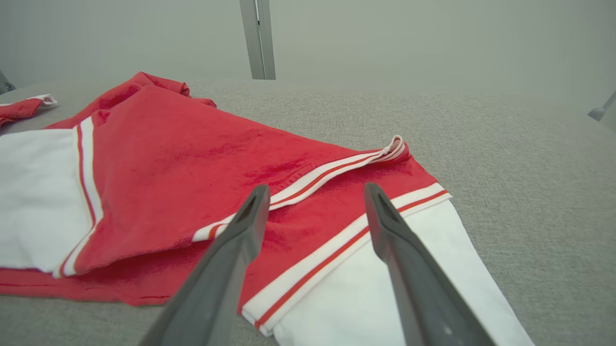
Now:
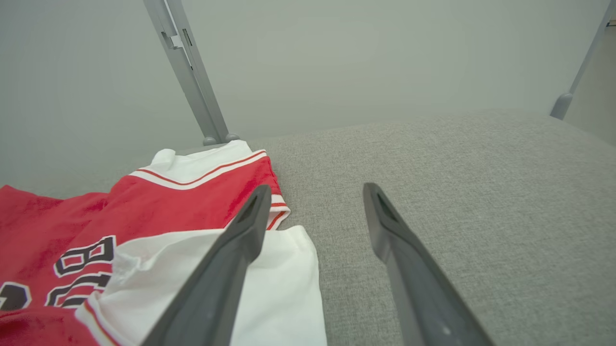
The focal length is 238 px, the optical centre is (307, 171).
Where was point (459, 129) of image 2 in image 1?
[500, 101]
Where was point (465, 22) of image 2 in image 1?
[522, 17]
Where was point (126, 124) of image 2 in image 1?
[184, 56]
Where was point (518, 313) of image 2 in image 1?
[528, 205]
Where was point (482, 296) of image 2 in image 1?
[503, 192]
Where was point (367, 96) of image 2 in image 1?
[412, 71]
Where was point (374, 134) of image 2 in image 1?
[426, 92]
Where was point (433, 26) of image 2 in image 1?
[492, 14]
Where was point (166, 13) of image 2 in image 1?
out of view
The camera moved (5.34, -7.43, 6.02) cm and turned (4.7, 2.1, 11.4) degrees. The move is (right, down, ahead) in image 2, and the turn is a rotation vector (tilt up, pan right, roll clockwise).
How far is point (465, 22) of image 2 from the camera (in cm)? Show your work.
Match in image 1: (522, 17)
Lens distortion: too large to triangulate
Depth ≈ 52.1 cm
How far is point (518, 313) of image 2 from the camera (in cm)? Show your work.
Match in image 1: (528, 205)
Lens distortion: too large to triangulate
Depth ≈ 13.1 cm
